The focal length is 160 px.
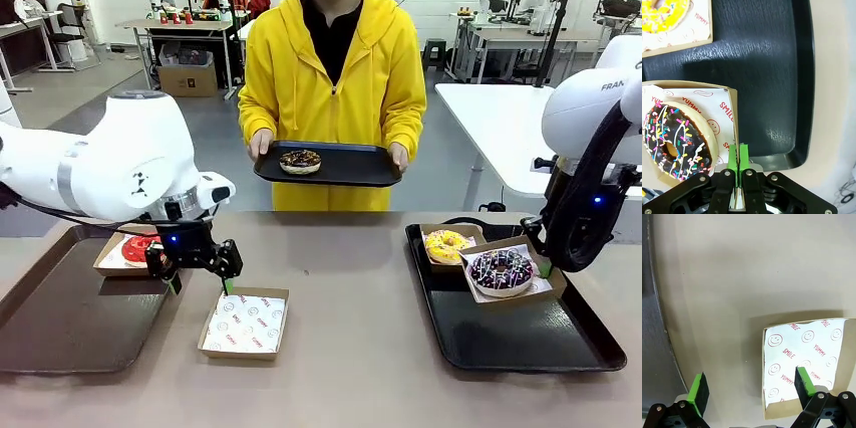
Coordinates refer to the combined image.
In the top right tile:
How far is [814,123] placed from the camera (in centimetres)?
27.6

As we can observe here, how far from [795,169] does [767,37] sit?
262mm

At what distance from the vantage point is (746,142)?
0.286 metres

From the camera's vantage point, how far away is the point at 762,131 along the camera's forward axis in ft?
0.910

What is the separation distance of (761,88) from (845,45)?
0.540 ft

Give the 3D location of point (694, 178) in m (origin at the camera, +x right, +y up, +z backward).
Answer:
(-0.034, -0.045, -0.091)

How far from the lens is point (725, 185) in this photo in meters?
0.088

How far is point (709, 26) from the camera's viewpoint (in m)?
0.202

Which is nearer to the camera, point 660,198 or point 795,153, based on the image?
point 660,198

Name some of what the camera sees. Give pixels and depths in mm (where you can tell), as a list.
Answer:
- cardboard box (731, 96)
- dark chocolate sprinkled donut (677, 140): 138 mm

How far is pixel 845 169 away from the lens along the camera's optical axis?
4.884 feet

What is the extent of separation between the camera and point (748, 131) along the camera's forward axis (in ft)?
0.906

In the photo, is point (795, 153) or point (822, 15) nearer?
point (822, 15)

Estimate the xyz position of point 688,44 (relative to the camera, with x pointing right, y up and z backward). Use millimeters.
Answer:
(-82, 86, -200)

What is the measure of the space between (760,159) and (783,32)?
0.734 ft

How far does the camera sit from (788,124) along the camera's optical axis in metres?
0.273

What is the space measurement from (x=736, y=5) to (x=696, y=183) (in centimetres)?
22.3

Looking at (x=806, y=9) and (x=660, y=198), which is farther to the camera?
(x=806, y=9)
